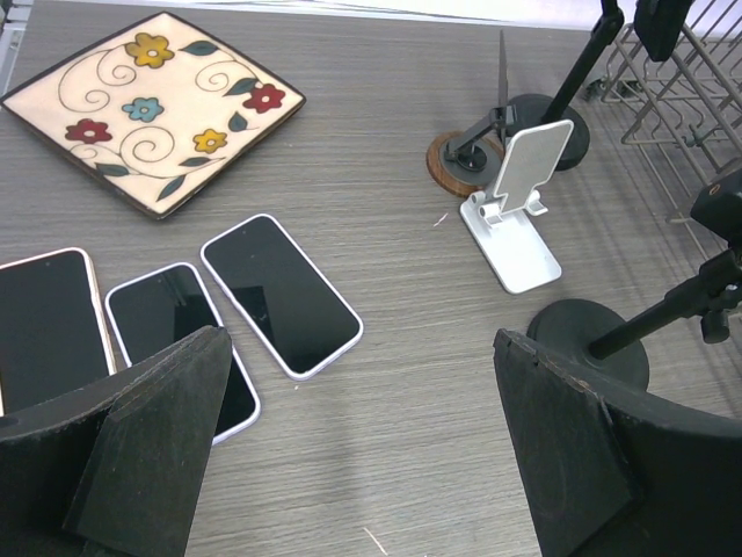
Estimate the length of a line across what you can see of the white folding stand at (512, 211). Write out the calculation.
True span ≈ 14.4 cm
Endpoints: (506, 289), (520, 131)
Span in the image = √((520 - 506)² + (289 - 131)²) = 159 px
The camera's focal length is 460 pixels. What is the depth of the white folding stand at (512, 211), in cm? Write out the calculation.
Depth = focal length × true span / span in the image = 460 × 14.4 / 159 = 41.7 cm
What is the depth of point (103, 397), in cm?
8.6
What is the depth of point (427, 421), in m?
0.365
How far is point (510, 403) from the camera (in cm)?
13.3
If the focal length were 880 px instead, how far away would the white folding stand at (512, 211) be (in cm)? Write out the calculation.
Depth = focal length × true span / span in the image = 880 × 14.4 / 159 = 79.7 cm
